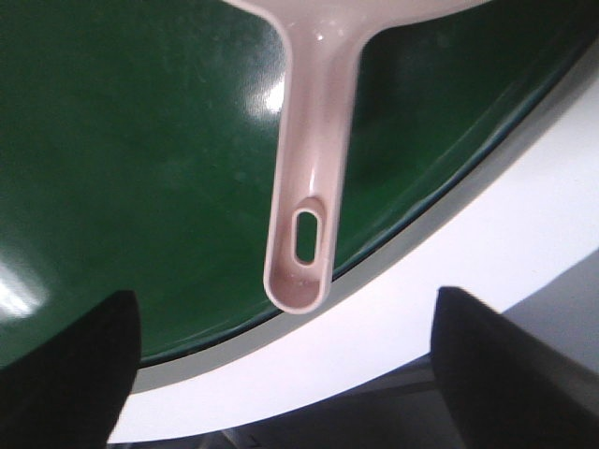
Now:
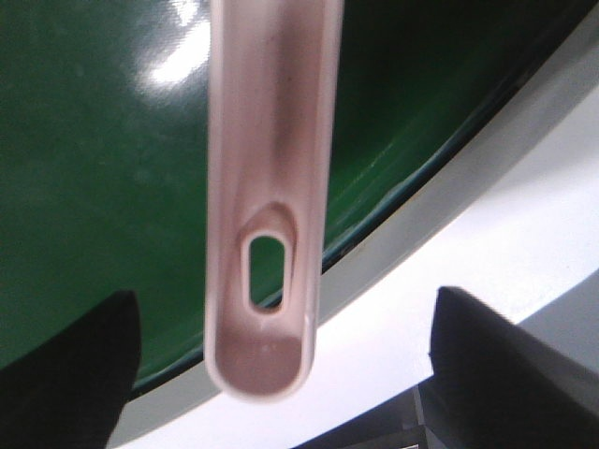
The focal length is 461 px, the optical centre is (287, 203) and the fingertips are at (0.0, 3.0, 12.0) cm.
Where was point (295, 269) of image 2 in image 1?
[324, 237]
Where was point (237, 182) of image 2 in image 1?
[292, 180]
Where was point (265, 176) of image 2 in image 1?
[309, 177]
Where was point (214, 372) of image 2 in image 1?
[267, 289]
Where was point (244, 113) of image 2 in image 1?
[300, 139]
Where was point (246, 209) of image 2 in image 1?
[297, 196]
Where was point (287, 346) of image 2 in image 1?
[314, 284]
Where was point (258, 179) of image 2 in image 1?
[306, 180]
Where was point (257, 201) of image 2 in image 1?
[304, 193]
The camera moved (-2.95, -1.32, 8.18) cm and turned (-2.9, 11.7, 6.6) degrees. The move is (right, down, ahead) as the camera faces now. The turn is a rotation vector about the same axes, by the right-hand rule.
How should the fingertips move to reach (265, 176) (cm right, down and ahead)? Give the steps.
In image 1: (309, 177)
Lens distortion: small
Corrected for the turn = (309, 177) rotated by (2.9, -11.7, -6.6) degrees = (210, 156)
Disparity in x = 210 - 265 = -55 px
Pixels from centre = 210 - 287 = -77 px
Depth = (focal length · move right - pixels from centre · move ahead) / disparity = (461 · (-2.95) - (-77) · 8.18) / (-55) = (-1359.95 - (-629.86)) / (-55) = -730.09 / (-55) = 13.3 cm
Right of the camera = (x - centre x) · depth / focal length = (265 - 287) · 13.3 / 461 = -0.6 cm
Down from the camera = (y - centre y) · depth / focal length = (176 - 203) · 13.3 / 461 = -0.8 cm
Offset = (right, down, depth) - fingertips = (-0.6, -0.8, 13.3) - (0.0, 3.0, 12.0) = (-0.6, -3.8, 1.3) cm
Between the fingers? no
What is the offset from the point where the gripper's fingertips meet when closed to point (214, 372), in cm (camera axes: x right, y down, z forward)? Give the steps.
In image 1: (267, 289)
Lens distortion: small
Corrected for the turn = (267, 289) rotated by (2.9, -11.7, -6.6) degrees = (180, 274)
Disparity in y = 274 - 372 = -98 px
Pixels from centre = 274 - 203 = 71 px
Depth = (focal length · move down - pixels from centre · move ahead) / disparity = (461 · (-1.32) - 71 · 8.18) / (-98) = (-608.52 - 580.78) / (-98) = -1189.3 / (-98) = 12.1 cm
Right of the camera = (x - centre x) · depth / focal length = (214 - 287) · 12.1 / 461 = -1.9 cm
Down from the camera = (y - centre y) · depth / focal length = (372 - 203) · 12.1 / 461 = 4.4 cm
Offset = (right, down, depth) - fingertips = (-1.9, 4.4, 12.1) - (0.0, 3.0, 12.0) = (-1.9, 1.4, 0.1) cm
Between the fingers? maybe
